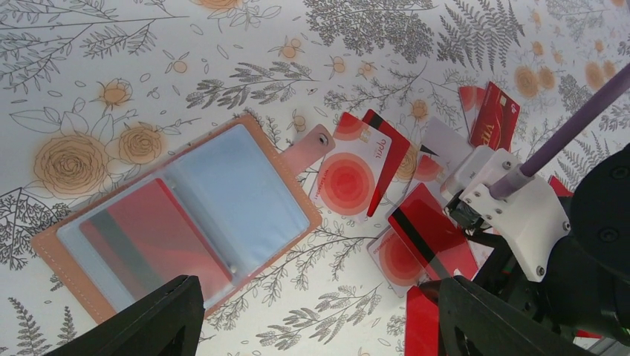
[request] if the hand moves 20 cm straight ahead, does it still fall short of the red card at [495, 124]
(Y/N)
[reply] Y
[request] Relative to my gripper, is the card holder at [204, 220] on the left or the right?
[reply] Left
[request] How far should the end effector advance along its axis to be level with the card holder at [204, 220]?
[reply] 11.5 cm
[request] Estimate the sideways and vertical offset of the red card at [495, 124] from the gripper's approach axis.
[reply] 19.2 cm right, then 2.4 cm down
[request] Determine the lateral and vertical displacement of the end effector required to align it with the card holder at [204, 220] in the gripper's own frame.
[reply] 8.0 cm left, then 4.9 cm down
